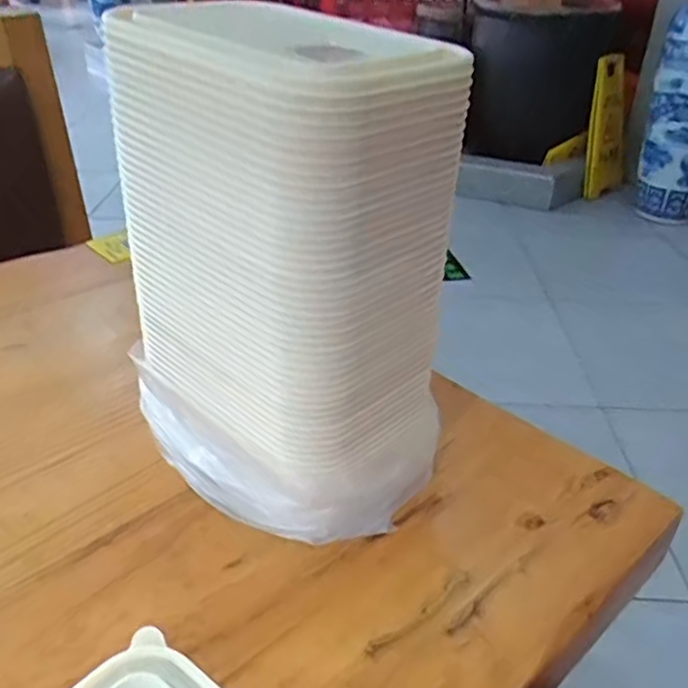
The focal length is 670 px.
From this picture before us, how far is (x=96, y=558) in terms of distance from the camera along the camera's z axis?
417 mm

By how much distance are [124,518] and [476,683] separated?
244 mm

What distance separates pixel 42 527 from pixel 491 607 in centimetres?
29.3

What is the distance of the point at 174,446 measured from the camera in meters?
0.48

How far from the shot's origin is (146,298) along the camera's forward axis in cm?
46.9

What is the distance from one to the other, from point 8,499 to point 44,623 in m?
0.12

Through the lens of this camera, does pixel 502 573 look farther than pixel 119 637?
Yes

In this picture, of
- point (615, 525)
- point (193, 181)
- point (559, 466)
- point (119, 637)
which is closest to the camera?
point (119, 637)

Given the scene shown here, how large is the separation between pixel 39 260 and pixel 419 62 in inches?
23.75

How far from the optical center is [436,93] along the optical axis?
0.35 m

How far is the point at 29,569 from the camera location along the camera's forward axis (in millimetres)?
408

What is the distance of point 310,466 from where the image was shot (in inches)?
16.10

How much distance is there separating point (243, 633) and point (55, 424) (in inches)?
10.15

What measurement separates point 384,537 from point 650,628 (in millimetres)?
1218

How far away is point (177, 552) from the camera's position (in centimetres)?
42.5

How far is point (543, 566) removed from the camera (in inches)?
16.63

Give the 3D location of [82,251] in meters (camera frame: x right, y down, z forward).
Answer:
(-0.319, -0.113, 0.812)

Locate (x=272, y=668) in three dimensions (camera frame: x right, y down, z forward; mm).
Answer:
(-39, 175, 358)

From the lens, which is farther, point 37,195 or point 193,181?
point 37,195

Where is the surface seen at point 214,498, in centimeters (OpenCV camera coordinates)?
(-8.9, 10.7, 45.7)

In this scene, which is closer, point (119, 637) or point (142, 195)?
point (119, 637)

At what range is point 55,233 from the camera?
4.055 ft

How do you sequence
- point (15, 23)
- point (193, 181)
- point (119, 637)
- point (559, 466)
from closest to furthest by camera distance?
point (119, 637)
point (193, 181)
point (559, 466)
point (15, 23)
